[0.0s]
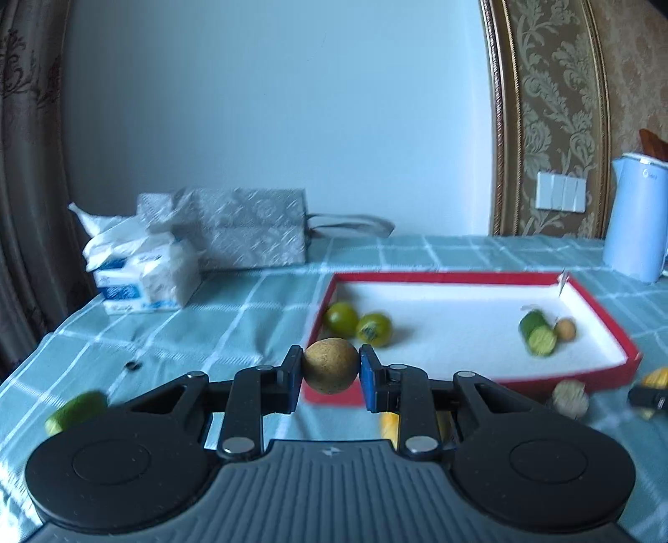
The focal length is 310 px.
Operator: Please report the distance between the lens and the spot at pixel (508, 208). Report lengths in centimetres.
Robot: About 62.8cm
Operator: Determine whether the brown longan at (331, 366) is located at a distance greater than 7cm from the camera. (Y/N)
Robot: Y
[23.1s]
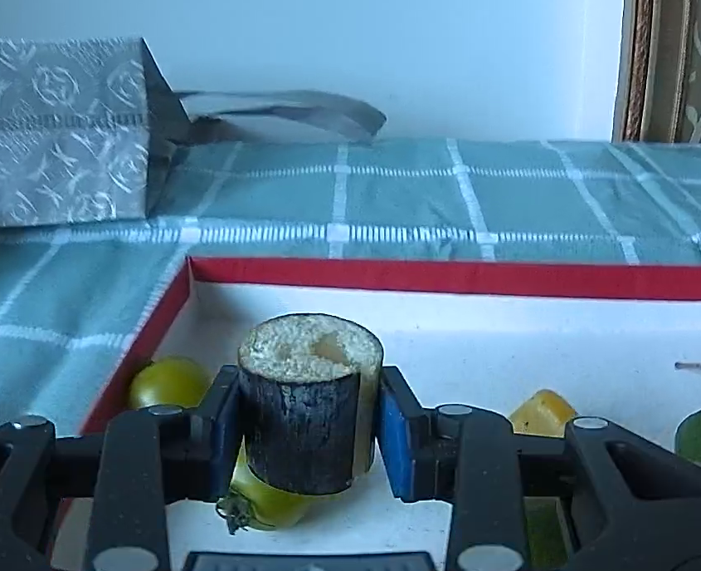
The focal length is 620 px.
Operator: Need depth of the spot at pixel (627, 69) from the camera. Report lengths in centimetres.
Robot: About 54.0cm
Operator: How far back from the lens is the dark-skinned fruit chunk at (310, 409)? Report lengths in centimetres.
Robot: About 12.6cm
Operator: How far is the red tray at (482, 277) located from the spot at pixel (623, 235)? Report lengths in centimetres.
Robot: About 15.0cm
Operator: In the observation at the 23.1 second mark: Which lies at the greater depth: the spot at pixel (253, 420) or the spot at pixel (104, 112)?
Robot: The spot at pixel (104, 112)
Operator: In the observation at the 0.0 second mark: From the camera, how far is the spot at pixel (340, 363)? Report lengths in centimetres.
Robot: About 12.9cm
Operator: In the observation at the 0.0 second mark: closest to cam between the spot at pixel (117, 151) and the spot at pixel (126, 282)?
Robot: The spot at pixel (126, 282)
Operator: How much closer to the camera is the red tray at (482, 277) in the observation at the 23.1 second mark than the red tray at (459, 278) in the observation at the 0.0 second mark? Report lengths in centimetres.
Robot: 7.7cm
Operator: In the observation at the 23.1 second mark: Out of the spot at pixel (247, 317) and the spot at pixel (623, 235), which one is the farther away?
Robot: The spot at pixel (623, 235)
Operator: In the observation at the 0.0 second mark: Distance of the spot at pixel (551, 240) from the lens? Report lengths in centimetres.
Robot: About 55.7cm
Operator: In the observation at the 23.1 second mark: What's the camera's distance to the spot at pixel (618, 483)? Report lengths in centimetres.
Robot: About 7.6cm
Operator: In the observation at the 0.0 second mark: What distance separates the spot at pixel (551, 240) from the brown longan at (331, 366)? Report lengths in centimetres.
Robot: About 65.8cm
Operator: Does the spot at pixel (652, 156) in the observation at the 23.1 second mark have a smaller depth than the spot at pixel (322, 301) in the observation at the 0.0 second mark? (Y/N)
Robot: N
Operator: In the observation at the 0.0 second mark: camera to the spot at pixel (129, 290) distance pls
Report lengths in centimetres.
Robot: About 35.0cm
